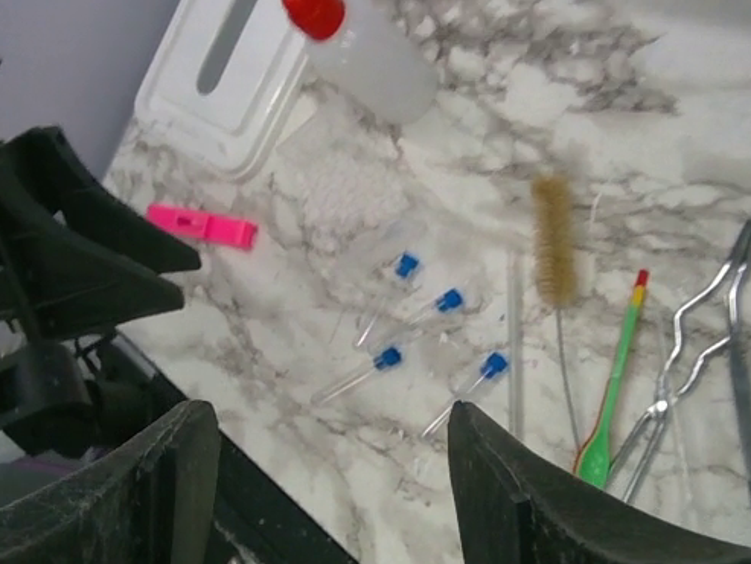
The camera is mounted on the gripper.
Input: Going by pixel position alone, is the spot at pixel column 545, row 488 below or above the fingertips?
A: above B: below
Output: B: below
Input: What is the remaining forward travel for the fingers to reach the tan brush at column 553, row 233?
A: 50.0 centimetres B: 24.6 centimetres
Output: B: 24.6 centimetres
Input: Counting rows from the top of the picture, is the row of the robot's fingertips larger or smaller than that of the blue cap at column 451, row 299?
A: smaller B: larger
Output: B: larger
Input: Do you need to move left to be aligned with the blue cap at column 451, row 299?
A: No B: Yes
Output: A: No
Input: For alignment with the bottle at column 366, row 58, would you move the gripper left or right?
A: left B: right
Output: B: right
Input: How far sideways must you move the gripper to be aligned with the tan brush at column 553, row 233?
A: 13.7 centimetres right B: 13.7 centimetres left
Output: A: 13.7 centimetres right
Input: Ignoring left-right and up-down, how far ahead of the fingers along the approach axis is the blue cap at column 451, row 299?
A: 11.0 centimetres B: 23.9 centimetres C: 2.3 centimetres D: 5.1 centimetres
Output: B: 23.9 centimetres
